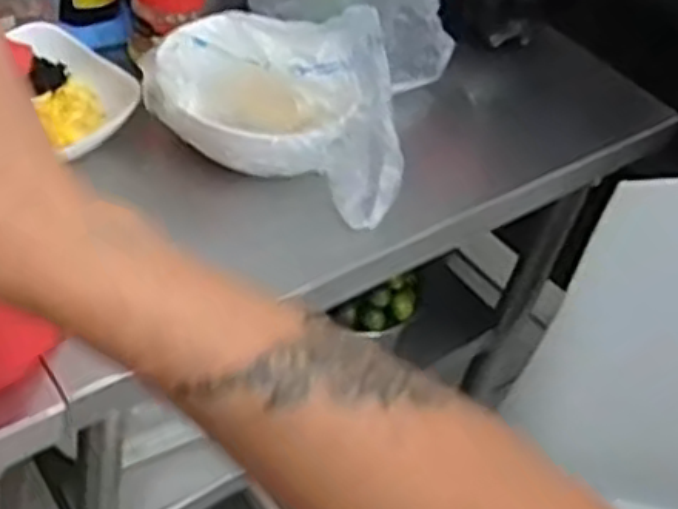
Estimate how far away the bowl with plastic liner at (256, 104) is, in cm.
78.4
